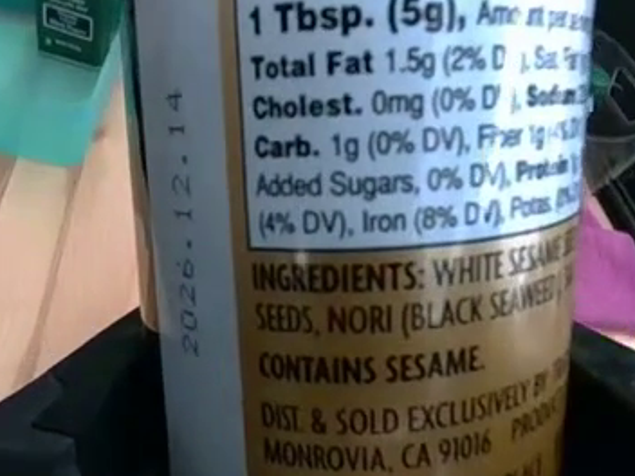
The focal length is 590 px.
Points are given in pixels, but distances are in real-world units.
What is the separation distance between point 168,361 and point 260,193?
0.026 meters

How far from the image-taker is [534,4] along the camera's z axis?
0.061 meters

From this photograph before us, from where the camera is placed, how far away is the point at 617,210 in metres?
0.576

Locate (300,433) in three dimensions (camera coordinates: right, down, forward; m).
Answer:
(-0.002, 0.021, 0.063)

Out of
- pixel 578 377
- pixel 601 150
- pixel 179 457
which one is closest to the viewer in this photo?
pixel 179 457

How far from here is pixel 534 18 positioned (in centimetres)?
6.2

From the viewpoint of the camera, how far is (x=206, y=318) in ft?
0.215

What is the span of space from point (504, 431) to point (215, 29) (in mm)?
54

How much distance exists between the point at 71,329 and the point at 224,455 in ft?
1.031

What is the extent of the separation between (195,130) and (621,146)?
1.818ft

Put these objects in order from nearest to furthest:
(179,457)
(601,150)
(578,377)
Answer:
(179,457)
(578,377)
(601,150)

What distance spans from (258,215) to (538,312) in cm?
3.4

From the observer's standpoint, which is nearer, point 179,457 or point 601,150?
point 179,457

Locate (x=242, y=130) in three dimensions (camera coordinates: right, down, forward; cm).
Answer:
(-0.8, -1.1, 6.0)

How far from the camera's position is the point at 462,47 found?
58mm

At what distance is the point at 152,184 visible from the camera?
6.8 cm

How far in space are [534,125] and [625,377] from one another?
32 mm

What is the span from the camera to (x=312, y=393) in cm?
6.2

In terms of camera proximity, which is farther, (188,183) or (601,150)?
(601,150)

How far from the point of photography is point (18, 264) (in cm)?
36.5

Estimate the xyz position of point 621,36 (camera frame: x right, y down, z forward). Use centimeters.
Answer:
(68.2, -45.4, 133.4)

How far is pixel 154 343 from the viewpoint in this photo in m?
0.077

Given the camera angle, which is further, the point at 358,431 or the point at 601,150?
the point at 601,150
